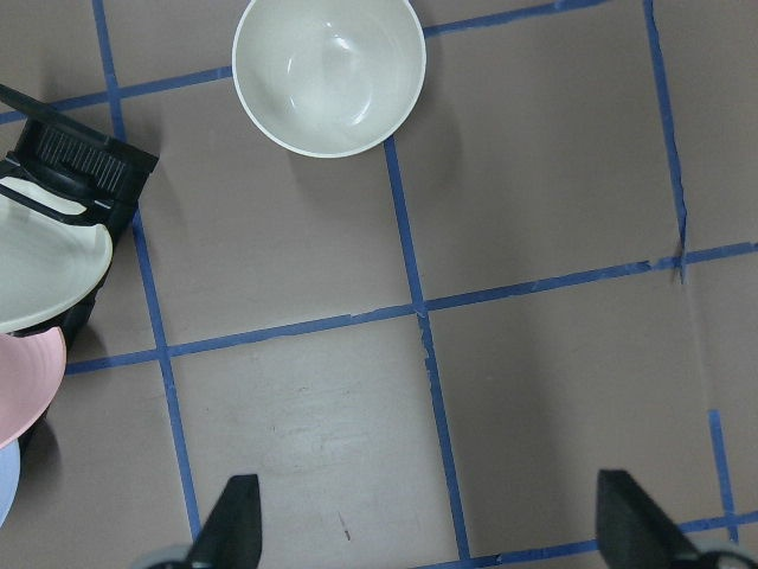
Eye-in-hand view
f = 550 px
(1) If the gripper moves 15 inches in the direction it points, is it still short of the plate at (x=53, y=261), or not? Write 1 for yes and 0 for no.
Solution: 0
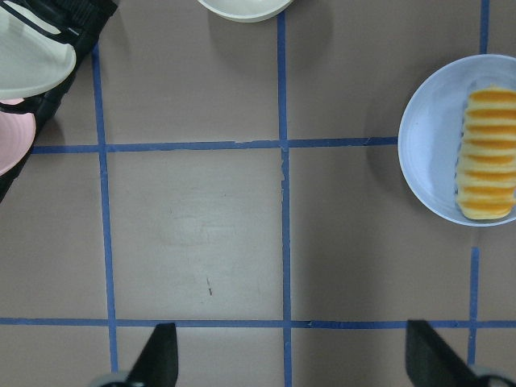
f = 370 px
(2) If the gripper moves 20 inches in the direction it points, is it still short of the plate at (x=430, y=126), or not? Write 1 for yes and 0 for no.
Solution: 0
